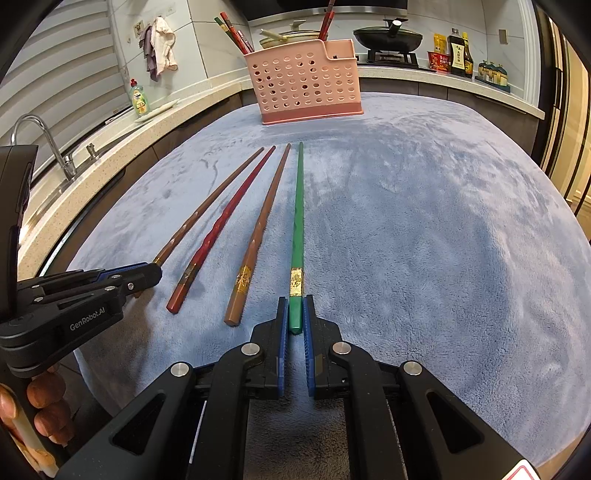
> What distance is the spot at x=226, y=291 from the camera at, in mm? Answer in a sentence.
The estimated depth of the spot at x=226, y=291 from the camera is 141 mm.
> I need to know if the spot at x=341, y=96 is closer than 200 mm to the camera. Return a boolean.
false
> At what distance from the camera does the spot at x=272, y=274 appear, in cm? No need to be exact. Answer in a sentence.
In camera coordinates, the spot at x=272, y=274 has a depth of 14 cm.
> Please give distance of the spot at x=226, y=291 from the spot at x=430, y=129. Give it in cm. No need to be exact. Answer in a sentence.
The vector from the spot at x=226, y=291 to the spot at x=430, y=129 has a length of 34 cm.
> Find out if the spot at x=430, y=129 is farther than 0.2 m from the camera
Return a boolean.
true
